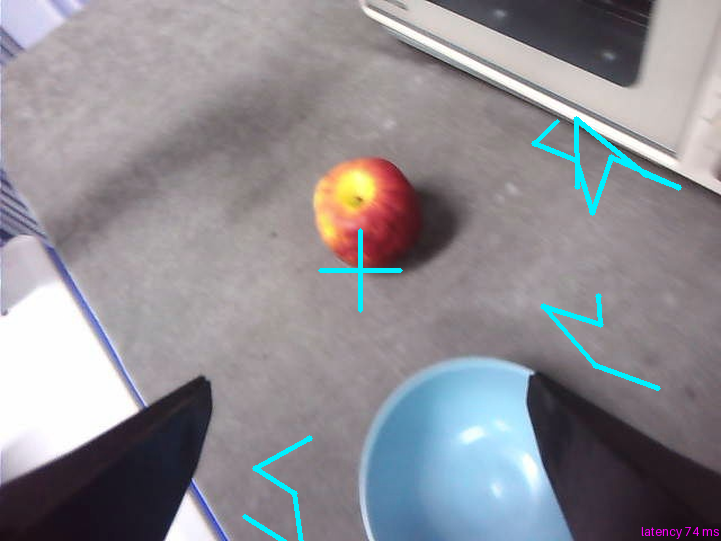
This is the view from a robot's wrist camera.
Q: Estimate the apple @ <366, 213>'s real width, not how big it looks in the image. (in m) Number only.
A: 0.071
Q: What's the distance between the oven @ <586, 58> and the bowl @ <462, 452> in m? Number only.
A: 0.248
